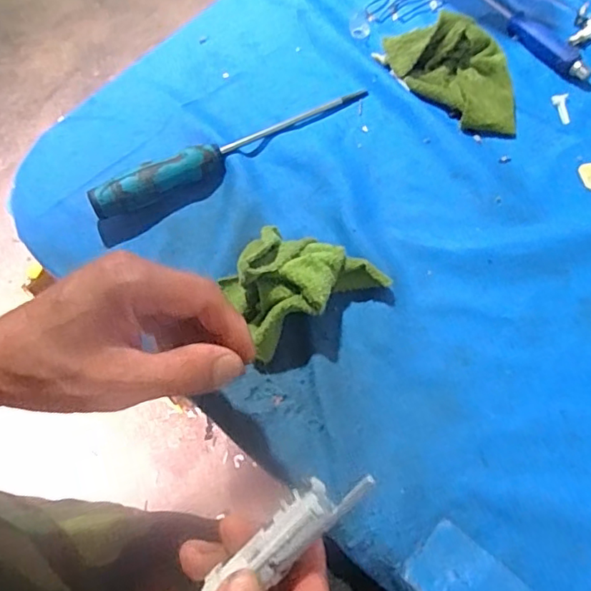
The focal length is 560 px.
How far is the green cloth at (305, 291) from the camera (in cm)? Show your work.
Opposite edges: (256, 361), (388, 278)
Physical size ≈ 10.7 cm
Size in pixels = √((388 − 256)² + (361 − 278)²) = 156 px
Distance from the camera = focal length × physical size ÷ size in pixels = 560 × 10.7 ÷ 156 = 38.4 cm
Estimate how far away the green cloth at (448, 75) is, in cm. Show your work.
Opposite edges: (389, 37), (513, 137)
Physical size ≈ 13.8 cm
Size in pixels = √((513 − 389)² + (137 − 37)²) = 159 px
Distance from the camera = focal length × physical size ÷ size in pixels = 560 × 13.8 ÷ 159 = 48.6 cm
